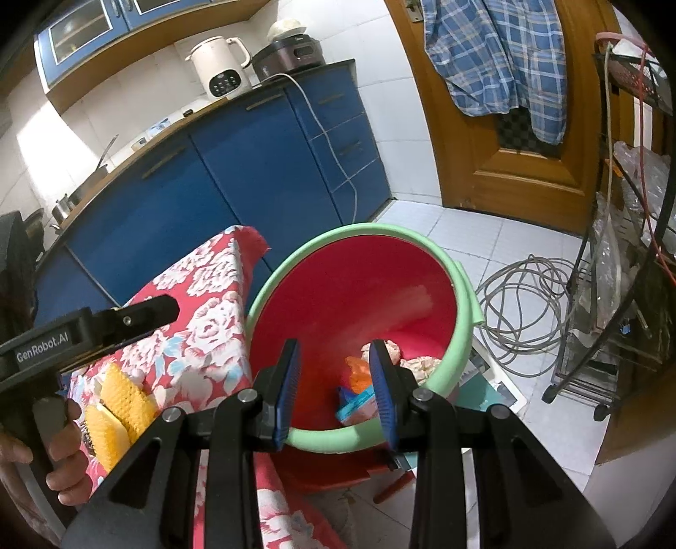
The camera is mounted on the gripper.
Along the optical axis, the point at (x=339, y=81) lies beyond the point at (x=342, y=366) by 0.429 m.
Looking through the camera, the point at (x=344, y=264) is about 0.342 m away.
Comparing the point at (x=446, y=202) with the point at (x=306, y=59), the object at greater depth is the point at (x=446, y=202).
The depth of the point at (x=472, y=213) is 1.060 m.
